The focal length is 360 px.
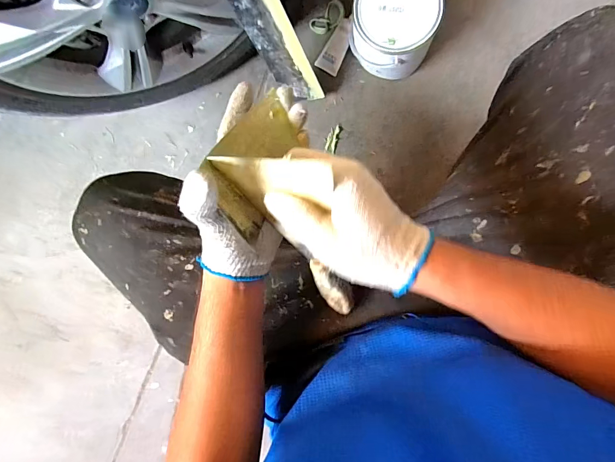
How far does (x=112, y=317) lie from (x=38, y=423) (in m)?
0.567

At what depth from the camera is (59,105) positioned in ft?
2.153

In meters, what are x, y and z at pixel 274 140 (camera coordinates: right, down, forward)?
(-0.031, -0.086, 0.341)

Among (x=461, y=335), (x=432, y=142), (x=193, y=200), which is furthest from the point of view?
(x=432, y=142)

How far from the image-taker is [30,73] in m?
0.573

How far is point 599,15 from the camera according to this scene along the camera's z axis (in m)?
0.332

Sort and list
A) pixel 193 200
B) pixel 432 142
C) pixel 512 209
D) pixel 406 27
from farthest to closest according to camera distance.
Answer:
pixel 432 142 > pixel 406 27 > pixel 512 209 > pixel 193 200

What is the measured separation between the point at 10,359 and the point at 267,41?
1.128m

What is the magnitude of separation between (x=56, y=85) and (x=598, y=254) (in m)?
0.805

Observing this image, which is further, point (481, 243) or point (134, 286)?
point (134, 286)

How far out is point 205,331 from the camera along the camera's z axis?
13.14 inches

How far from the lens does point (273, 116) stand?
0.338 meters

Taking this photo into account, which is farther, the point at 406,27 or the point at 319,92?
the point at 319,92

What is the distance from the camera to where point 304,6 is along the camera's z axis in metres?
0.772

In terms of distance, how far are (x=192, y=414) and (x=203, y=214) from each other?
19.0 centimetres

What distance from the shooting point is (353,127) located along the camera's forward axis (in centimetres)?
77.0

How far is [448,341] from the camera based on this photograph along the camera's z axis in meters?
0.313

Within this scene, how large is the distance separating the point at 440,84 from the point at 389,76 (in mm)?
115

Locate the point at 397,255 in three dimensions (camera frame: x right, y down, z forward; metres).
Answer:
(0.064, 0.017, 0.256)

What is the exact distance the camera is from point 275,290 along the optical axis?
41.8 centimetres

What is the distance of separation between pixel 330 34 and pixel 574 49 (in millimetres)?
531

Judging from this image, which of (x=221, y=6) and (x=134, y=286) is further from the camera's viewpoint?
(x=221, y=6)

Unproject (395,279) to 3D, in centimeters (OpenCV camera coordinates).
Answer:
(6.4, 3.5, 26.2)
